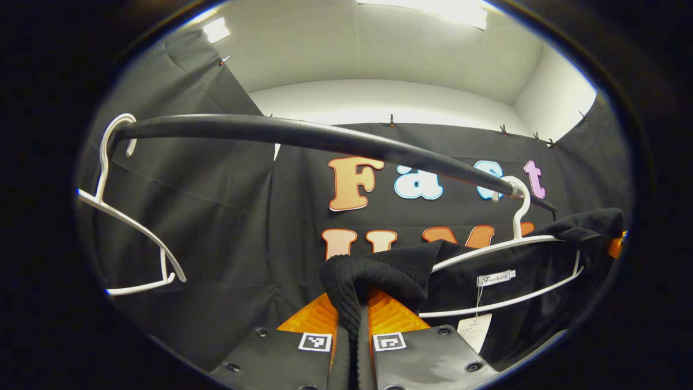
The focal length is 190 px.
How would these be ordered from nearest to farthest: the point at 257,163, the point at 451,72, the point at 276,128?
the point at 276,128 < the point at 257,163 < the point at 451,72

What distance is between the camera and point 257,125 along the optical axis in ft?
0.30

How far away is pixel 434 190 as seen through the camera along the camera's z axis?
748 millimetres

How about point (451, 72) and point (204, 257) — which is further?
point (451, 72)

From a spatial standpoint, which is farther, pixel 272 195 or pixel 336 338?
pixel 272 195

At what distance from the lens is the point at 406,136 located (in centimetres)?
95.6

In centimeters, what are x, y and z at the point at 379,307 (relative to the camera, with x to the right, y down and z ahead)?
(1.8, 7.3, 8.5)

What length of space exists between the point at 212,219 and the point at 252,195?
0.881ft

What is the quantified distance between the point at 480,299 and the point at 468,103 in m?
2.22

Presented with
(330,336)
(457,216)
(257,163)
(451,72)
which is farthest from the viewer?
(451,72)

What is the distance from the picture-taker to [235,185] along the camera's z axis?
67.6 centimetres

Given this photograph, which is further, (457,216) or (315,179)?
(315,179)

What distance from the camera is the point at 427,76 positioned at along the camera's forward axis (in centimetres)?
163.4

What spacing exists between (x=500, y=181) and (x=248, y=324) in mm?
901

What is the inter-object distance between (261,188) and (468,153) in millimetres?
1074

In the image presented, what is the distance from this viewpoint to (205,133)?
0.08 meters

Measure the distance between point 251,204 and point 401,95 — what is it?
175.3cm

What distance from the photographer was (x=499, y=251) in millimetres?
142

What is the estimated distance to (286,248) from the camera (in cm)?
79.3

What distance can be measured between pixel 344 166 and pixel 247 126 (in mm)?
808

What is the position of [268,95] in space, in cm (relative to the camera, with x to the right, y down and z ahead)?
(-100.7, -144.1, 187.3)

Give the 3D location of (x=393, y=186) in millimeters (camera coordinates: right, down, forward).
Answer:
(209, -44, 798)

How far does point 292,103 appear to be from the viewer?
1714 millimetres
